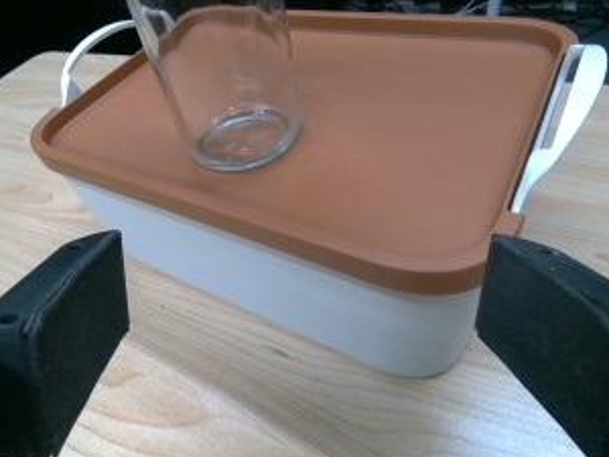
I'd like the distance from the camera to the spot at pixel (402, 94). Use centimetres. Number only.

22.6

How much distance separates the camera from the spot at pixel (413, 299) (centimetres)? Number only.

15.8

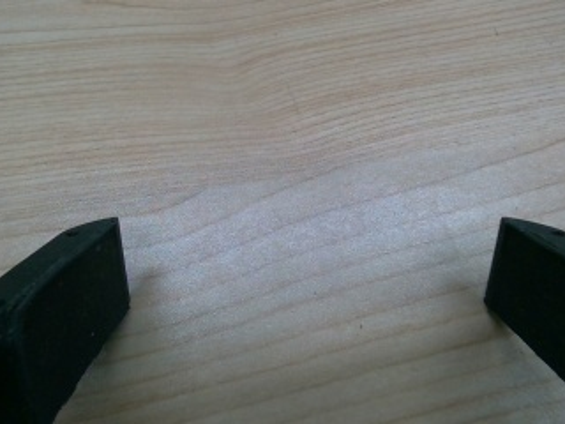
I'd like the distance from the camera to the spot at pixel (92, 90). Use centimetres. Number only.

13.1

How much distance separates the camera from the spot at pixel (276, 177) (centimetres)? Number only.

11.9

